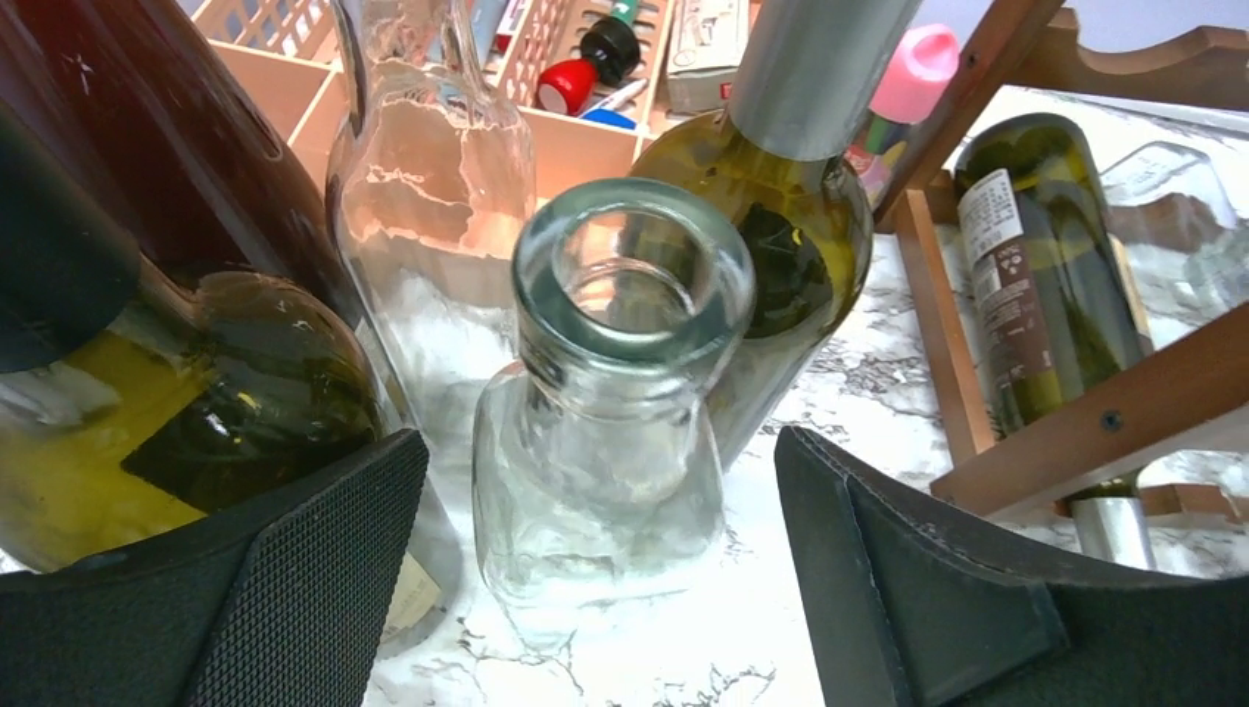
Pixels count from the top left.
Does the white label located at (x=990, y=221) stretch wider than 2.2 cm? yes
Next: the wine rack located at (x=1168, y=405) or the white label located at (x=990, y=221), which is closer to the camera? the wine rack
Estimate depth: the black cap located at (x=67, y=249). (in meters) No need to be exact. 0.08 m
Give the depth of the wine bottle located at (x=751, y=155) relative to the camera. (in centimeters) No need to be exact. 14 cm
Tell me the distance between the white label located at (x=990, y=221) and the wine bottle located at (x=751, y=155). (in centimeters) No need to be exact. 29 cm
